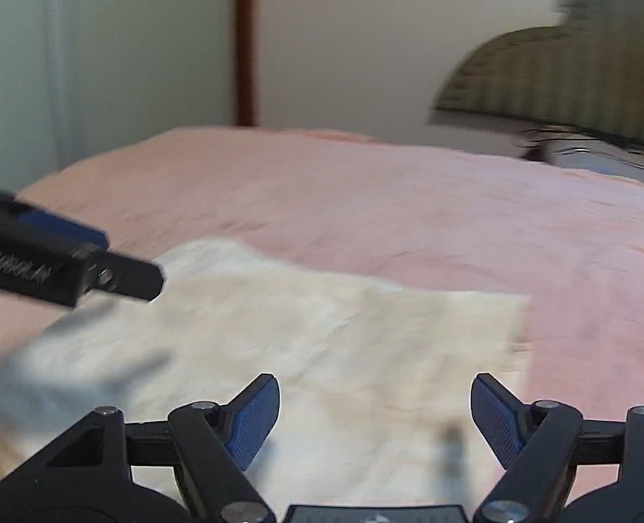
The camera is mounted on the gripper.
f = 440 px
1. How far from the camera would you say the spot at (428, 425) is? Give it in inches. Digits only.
8.5
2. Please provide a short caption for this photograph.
Gripper over a cream cloth on pink bedding
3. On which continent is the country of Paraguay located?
Paraguay is located in South America.
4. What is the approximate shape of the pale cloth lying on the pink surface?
The pale cloth is roughly rectangular.
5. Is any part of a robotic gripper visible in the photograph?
Yes, parts of a robotic gripper are visible.
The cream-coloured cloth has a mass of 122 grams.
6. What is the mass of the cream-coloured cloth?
122 grams
